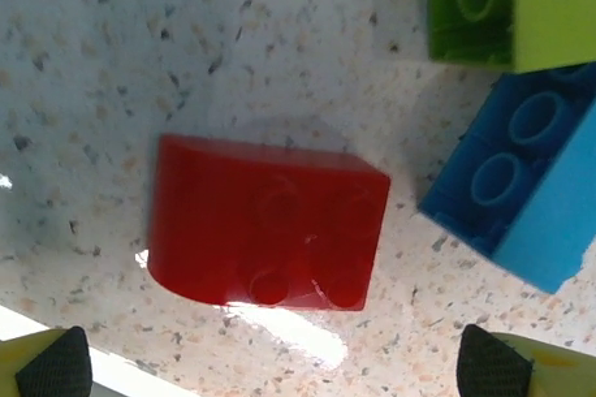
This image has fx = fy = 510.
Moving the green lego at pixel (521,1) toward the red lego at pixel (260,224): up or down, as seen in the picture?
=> down
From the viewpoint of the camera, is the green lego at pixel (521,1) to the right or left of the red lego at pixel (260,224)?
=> right
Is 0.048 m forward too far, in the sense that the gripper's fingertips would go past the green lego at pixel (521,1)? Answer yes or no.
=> yes
